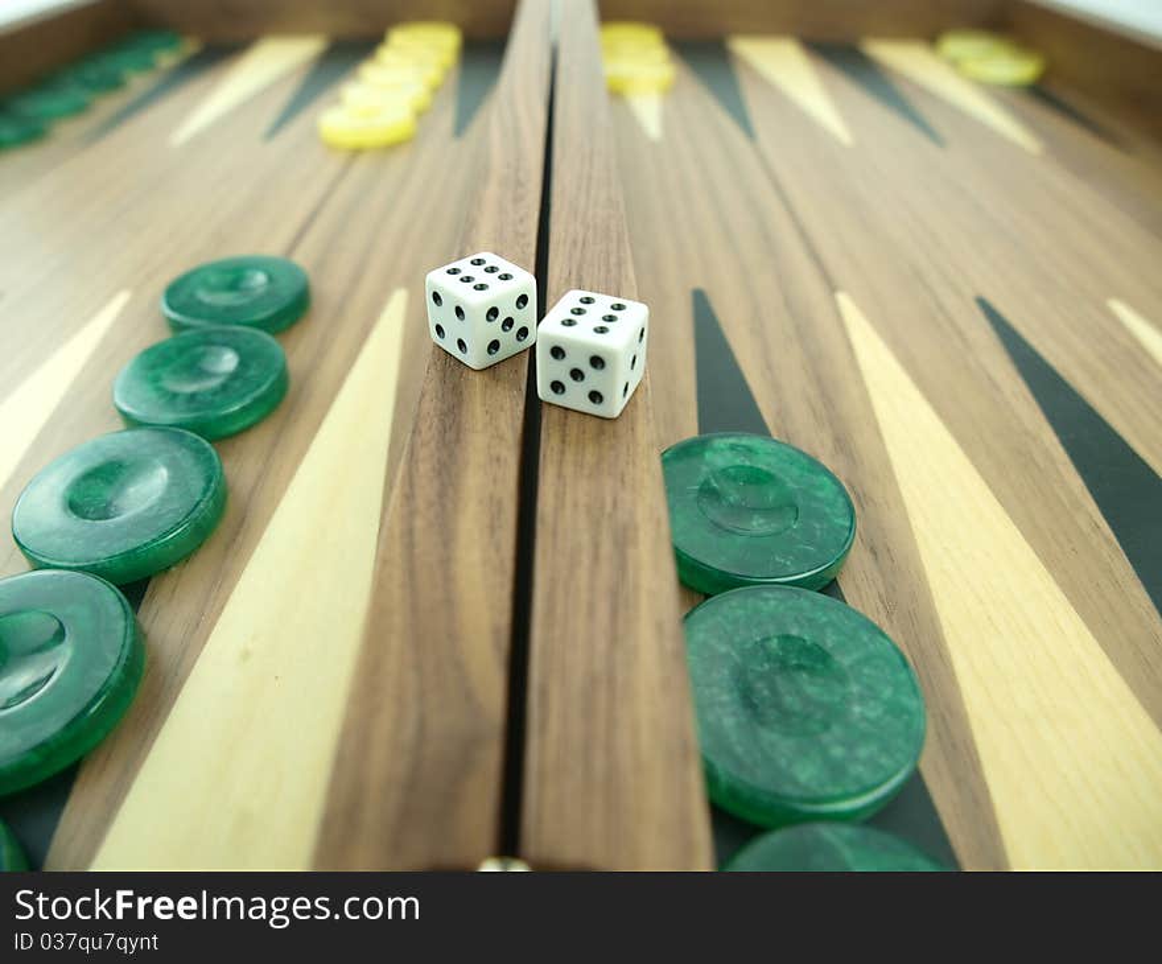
From where the picture was taken, the white die at (592,353) is about 0.16 m away.
For the round green playing piece at (799,705), the width is 0.03 m.
End to end, the round yellow playing piece at (367,127) spans about 0.03 m.
Lengthwise, the pair of white dice at (564,336) comes in at around 0.04 m.
Weighing the round yellow playing piece at (367,127) against the round green playing piece at (799,705) for camera distance, the nearer is the round green playing piece.
